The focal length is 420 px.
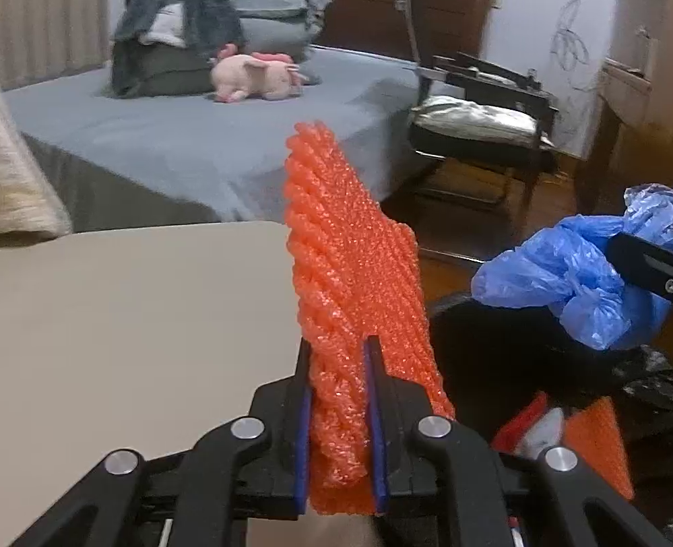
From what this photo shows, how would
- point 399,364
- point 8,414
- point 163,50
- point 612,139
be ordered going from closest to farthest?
1. point 399,364
2. point 8,414
3. point 163,50
4. point 612,139

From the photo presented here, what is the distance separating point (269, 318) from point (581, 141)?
235.8 centimetres

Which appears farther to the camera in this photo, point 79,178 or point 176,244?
point 79,178

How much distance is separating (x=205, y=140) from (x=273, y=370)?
27.28 inches

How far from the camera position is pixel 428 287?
1.27 m

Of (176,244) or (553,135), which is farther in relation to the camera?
(553,135)

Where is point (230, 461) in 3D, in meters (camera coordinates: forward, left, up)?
(0.070, 0.020, -0.035)

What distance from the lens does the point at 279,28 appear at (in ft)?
4.20

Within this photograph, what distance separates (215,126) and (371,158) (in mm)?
497

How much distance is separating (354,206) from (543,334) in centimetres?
36.6

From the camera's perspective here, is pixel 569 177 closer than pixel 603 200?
No

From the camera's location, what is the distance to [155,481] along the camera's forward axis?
0.228 ft

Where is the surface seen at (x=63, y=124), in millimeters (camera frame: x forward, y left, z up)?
(995, 832, 433)

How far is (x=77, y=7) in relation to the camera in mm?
1770

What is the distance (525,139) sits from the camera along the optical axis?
107.8cm

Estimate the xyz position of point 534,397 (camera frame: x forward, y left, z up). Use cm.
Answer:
(43.5, -23.3, -15.0)

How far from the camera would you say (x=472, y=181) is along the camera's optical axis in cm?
194.7

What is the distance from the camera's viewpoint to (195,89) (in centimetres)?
134.0

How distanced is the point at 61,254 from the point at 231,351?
27.9 centimetres

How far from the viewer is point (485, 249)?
4.672ft

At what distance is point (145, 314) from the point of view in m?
0.38

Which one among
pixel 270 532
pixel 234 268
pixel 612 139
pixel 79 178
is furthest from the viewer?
pixel 612 139

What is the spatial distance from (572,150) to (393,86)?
1292mm
